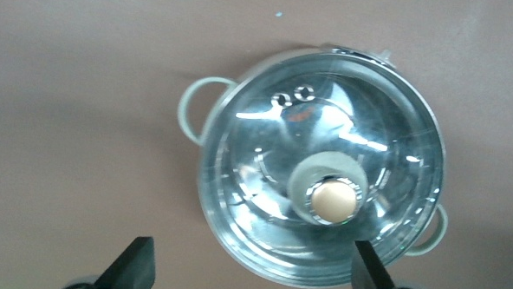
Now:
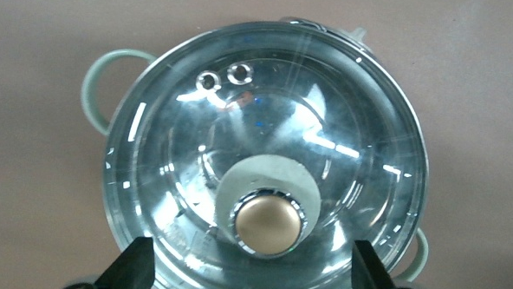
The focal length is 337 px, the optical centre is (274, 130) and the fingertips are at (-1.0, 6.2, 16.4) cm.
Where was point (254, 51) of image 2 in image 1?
[308, 73]
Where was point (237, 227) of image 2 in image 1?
[312, 205]
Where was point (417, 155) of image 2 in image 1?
[435, 146]
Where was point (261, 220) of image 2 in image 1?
[330, 198]
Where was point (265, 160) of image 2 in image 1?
[326, 155]
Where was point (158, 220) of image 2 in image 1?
[236, 210]
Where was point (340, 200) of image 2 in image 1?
[374, 184]
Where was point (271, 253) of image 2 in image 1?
[338, 222]
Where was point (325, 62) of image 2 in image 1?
[361, 79]
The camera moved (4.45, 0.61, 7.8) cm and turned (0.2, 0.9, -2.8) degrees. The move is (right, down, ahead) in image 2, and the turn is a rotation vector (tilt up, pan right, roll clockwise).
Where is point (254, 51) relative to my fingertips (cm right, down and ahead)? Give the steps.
In image 1: (308, 73)
Lens distortion: small
Corrected for the turn = (308, 73) rotated by (-0.2, -0.9, 2.8) degrees = (305, 76)
Shift in x = 305 − 254 = 51 px
Pixels from centre = 305 − 274 = 31 px
Depth = (focal length × move right − pixels from centre × move ahead) / shift = (337 × 4.45 − 31 × 7.8) / 51 = (1499.65 − 241.8) / 51 = 1257.85 / 51 = 24.7 cm
Right of the camera = (x − centre x) × depth / focal length = (254 − 274) × 24.7 / 337 = -1.5 cm
Down from the camera = (y − centre y) × depth / focal length = (51 − 130) × 24.7 / 337 = -5.8 cm
From the fingertips = (right, down, depth) − fingertips = (-1.5, -5.8, 24.7) − (-1.0, 6.2, 16.4) = (-0.5, -12.0, 8.3) cm
Between the fingers? no
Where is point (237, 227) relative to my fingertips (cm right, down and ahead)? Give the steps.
In image 1: (312, 205)
Lens distortion: small
Corrected for the turn = (312, 205) rotated by (-0.2, -0.9, 2.8) degrees = (303, 208)
Shift in x = 303 − 237 = 66 px
Pixels from centre = 303 − 274 = 29 px
Depth = (focal length × move right − pixels from centre × move ahead) / shift = (337 × 4.45 − 29 × 7.8) / 66 = (1499.65 − 226.2) / 66 = 1273.45 / 66 = 19.3 cm
Right of the camera = (x − centre x) × depth / focal length = (237 − 274) × 19.3 / 337 = -2.1 cm
Down from the camera = (y − centre y) × depth / focal length = (227 − 130) × 19.3 / 337 = 5.6 cm
From the fingertips = (right, down, depth) − fingertips = (-2.1, 5.6, 19.3) − (-1.0, 6.2, 16.4) = (-1.1, -0.6, 2.9) cm
Between the fingers? no
